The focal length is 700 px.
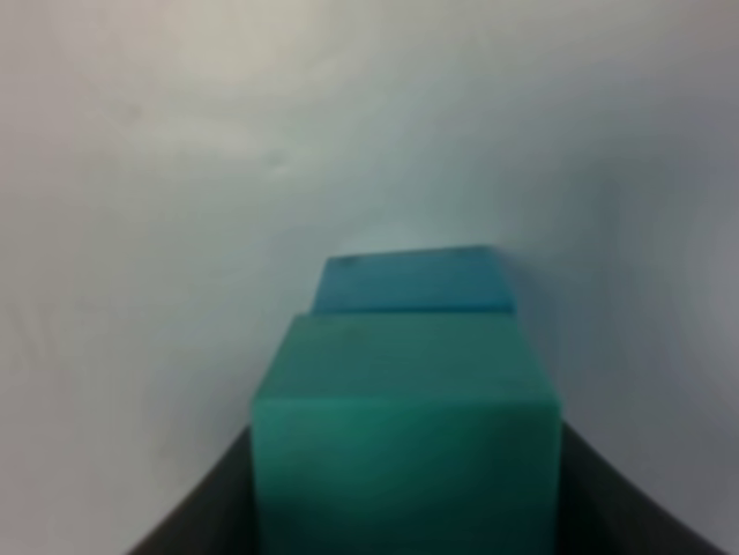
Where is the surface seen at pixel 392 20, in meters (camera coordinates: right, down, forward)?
(0.005, -0.062, 0.169)

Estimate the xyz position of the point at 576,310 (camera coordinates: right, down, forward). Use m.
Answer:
(0.054, 0.008, 0.185)

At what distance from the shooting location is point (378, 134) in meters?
0.176

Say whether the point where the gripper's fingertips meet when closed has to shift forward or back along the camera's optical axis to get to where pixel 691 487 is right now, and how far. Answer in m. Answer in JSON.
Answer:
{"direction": "back", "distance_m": 0.029}

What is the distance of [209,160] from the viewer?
177 mm

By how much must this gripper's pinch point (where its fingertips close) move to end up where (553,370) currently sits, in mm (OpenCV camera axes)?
(46, -5, 69)

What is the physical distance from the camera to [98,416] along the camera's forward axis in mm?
192

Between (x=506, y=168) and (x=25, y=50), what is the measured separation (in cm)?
12.0

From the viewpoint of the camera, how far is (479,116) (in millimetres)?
175

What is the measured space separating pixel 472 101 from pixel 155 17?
0.078 meters

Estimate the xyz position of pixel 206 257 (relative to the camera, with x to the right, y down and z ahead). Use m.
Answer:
(-0.043, -0.006, 0.183)

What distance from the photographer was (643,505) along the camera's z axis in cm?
10.3

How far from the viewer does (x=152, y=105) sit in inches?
6.82

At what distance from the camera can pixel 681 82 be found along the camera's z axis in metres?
0.173

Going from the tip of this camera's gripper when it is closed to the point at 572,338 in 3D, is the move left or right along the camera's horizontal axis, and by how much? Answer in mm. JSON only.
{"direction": "right", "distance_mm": 50}

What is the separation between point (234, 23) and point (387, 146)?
0.046 metres

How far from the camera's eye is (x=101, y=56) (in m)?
0.170

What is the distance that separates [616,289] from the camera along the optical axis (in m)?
0.183

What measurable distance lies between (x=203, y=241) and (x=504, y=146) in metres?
0.080

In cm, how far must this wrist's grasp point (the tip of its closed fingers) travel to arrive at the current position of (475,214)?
8.0

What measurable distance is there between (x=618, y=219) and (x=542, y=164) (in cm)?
2.4

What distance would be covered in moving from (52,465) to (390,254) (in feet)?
0.357
